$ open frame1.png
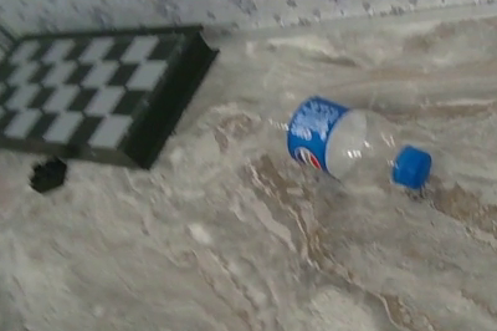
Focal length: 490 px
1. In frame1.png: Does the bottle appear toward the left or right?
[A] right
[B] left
A
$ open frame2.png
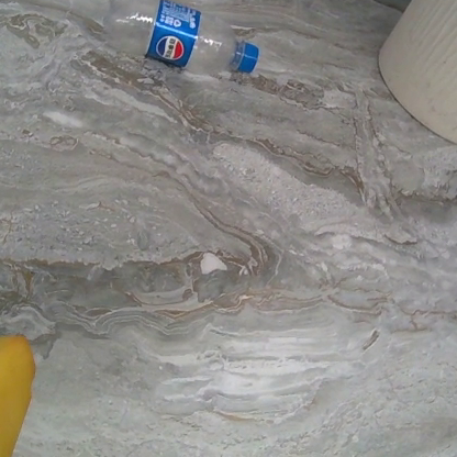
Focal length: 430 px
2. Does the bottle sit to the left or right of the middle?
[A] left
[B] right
A
